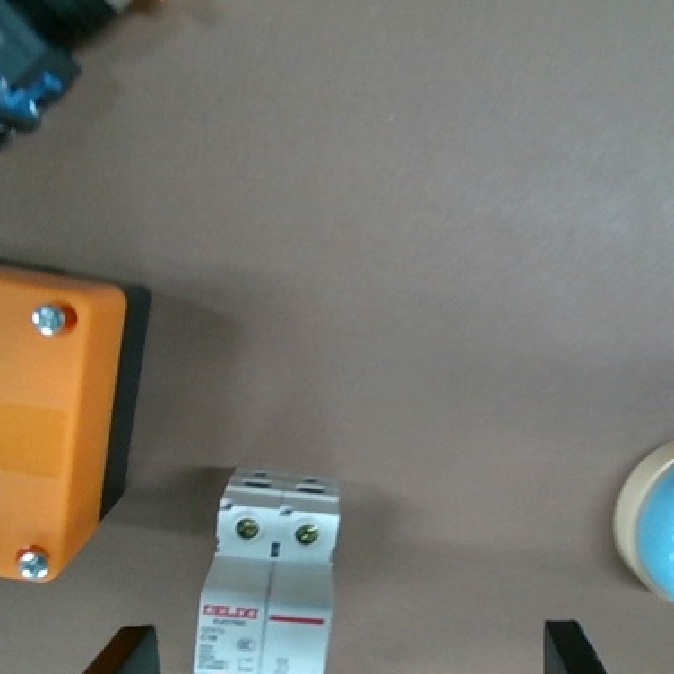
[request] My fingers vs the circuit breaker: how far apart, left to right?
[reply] 1 inch left, more or less.
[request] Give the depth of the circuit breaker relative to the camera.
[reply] Close to 7 inches.
